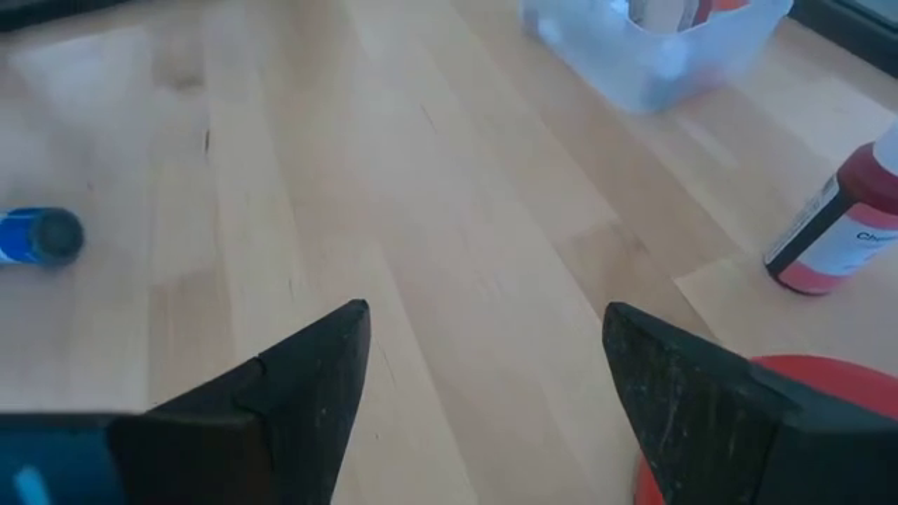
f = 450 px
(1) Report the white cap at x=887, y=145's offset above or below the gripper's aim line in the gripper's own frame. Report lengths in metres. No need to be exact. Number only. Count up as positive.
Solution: 0.03
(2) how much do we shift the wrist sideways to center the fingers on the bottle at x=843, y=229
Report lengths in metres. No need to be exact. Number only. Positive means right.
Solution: 0.17
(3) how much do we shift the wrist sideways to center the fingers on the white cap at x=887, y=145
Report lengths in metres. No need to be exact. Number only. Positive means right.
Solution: 0.16
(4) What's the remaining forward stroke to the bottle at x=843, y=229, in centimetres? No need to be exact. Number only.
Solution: 9
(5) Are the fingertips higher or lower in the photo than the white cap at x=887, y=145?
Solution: lower
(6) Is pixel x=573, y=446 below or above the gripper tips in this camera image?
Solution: below
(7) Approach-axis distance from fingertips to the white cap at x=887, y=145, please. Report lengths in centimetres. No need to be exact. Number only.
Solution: 8
